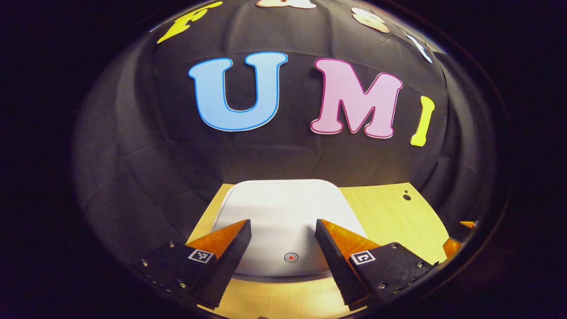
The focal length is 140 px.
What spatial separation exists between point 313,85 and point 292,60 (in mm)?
117

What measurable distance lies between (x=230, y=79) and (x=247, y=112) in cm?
14.6

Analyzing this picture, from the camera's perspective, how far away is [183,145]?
1.604 ft

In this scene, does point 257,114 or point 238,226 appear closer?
point 238,226

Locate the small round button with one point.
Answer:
(290, 257)

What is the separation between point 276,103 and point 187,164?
49.6cm

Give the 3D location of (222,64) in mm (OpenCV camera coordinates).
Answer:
(-199, -365, 317)

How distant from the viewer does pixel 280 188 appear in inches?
10.19

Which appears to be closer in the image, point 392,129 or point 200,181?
point 392,129

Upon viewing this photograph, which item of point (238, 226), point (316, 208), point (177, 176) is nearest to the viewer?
point (238, 226)

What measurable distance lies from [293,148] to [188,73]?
0.524m

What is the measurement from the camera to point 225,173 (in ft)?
1.905

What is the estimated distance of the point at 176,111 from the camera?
0.400 meters

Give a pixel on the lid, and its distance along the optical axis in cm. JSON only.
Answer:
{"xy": [283, 208], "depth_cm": 21.7}

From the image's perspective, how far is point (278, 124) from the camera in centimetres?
45.7

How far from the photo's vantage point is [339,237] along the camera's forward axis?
0.339ft

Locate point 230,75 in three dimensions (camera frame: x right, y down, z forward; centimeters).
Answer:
(-17.2, -32.3, 34.7)

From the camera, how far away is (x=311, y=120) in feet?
1.472

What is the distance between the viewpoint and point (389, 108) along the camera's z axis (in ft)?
1.288
